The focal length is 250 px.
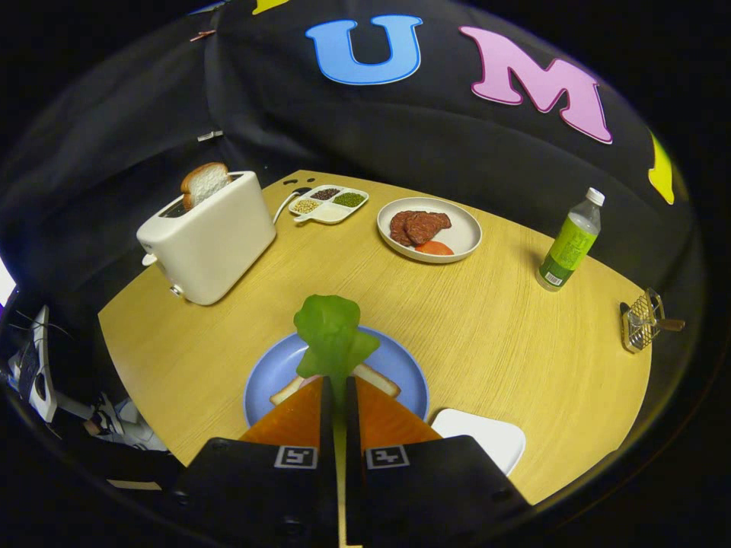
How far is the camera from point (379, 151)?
2.017 feet

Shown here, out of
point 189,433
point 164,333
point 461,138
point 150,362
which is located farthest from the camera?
point 461,138

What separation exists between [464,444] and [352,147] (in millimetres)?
760

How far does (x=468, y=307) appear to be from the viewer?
34.7 centimetres

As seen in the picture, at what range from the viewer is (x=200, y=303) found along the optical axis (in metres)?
0.33

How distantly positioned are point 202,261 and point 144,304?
0.23 metres

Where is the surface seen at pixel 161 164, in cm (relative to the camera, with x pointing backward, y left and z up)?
(-57.6, 71.0, 46.7)

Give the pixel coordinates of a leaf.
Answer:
[332, 335]

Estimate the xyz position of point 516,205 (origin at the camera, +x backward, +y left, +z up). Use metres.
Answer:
(-0.532, -0.390, 0.201)

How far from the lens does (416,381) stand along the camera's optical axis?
248mm

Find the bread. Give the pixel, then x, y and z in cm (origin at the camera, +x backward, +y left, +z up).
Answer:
[377,379], at (-24.4, -1.5, -12.8)

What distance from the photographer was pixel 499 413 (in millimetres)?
225

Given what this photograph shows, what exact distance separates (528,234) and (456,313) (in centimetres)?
33.0

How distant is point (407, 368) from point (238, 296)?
28.6 centimetres

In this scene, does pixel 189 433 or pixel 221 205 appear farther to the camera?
pixel 221 205

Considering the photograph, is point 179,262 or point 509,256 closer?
point 179,262

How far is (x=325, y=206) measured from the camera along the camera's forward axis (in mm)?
532

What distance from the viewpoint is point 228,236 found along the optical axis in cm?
34.0

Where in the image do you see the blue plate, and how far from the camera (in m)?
[403, 363], 0.267 m

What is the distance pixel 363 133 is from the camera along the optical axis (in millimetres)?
586
